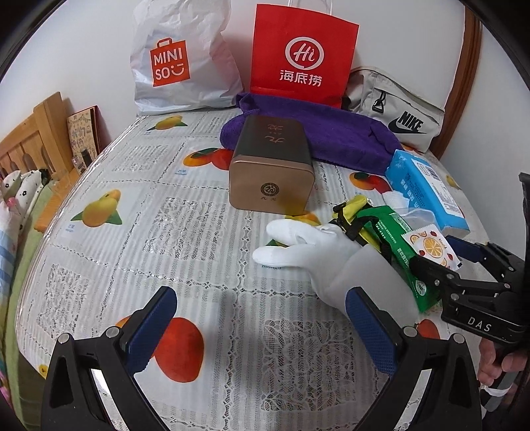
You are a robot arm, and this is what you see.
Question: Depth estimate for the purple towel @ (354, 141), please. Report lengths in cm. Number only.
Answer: 35.8

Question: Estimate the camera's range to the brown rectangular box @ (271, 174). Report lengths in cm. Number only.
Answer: 18.0

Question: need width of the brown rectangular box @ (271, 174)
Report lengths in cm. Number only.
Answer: 7.4

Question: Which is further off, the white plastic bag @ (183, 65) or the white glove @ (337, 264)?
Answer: white plastic bag

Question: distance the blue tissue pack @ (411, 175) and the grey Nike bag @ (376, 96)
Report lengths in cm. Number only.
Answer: 31.0

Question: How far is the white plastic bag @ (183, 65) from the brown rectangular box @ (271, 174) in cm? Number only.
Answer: 31.8

